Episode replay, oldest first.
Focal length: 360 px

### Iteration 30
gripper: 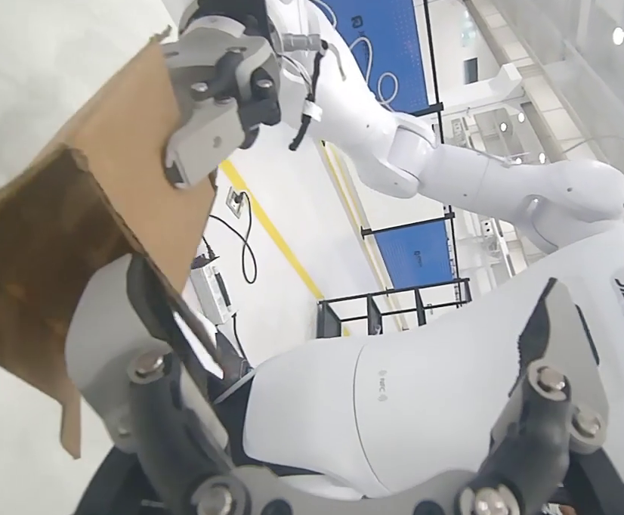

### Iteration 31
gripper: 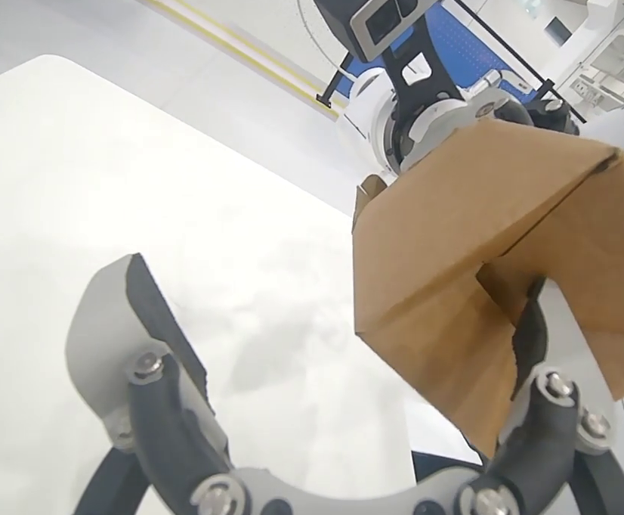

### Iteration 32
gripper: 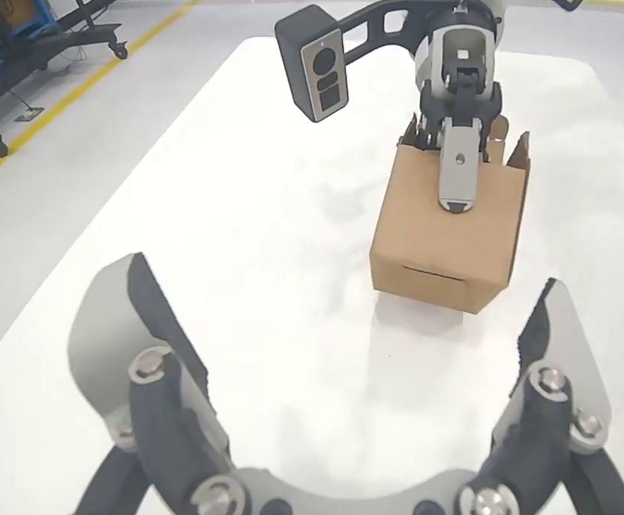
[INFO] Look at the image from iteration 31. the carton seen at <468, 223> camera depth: 0.10 metres
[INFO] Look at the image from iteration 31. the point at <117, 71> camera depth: 1.79 metres
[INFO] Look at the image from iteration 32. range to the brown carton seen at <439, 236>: 0.21 metres
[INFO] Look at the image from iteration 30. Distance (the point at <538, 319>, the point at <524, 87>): 6.38 metres
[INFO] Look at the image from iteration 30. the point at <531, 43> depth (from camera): 5.06 metres
